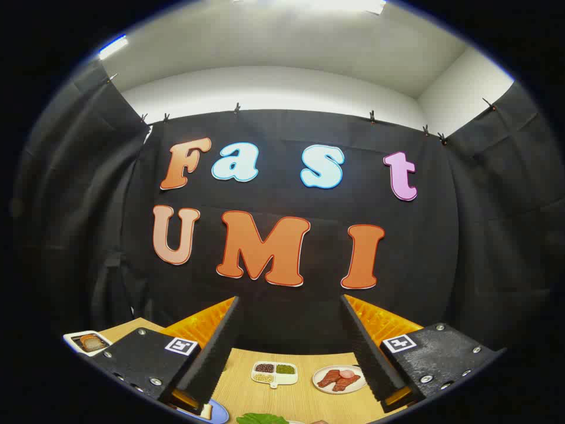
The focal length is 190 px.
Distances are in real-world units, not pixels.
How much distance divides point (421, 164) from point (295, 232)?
0.769 m

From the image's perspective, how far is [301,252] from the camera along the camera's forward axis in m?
0.724

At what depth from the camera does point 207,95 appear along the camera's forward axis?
143.2cm

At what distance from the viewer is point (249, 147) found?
34.67 inches

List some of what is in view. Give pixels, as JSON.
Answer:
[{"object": "green leaf", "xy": [261, 418]}, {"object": "blue plate", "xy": [220, 412]}, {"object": "small white dish", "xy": [87, 343]}, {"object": "white plate", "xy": [339, 379]}, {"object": "wooden table", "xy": [239, 389]}]

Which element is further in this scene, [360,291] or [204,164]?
[204,164]

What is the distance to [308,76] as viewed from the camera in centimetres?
153.5

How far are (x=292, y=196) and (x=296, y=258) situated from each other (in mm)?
281

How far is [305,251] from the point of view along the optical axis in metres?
0.724

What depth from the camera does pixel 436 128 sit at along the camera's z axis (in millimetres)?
1425

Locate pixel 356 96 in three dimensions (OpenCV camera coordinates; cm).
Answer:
(70.8, -131.8, 146.9)

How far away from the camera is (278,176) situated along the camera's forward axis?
0.816 metres

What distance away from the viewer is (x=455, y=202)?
0.701m

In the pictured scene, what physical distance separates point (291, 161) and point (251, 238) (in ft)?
1.381

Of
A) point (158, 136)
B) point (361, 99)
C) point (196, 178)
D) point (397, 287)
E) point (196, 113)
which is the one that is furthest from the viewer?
point (361, 99)

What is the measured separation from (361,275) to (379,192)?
411mm

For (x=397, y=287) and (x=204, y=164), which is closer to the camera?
(x=397, y=287)

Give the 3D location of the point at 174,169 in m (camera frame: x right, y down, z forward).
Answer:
(-0.587, -0.270, 0.912)
